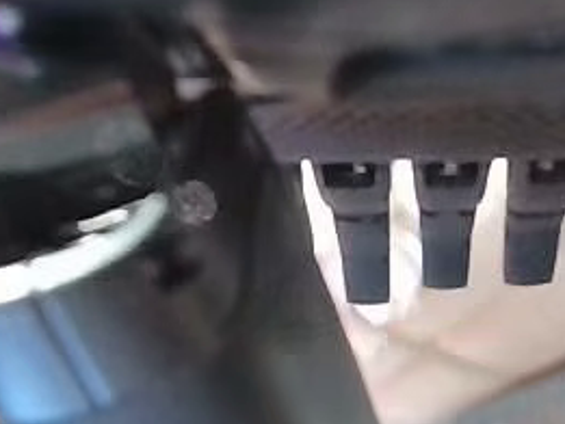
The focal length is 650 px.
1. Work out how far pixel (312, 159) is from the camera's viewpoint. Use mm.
It's 95mm away.
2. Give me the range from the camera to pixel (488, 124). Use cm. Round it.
Approximately 8cm.
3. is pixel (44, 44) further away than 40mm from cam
Yes.
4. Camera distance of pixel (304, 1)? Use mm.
Estimated at 54mm.
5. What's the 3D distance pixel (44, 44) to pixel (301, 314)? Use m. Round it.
Roughly 0.03m.
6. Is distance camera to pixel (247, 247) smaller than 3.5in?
Yes.
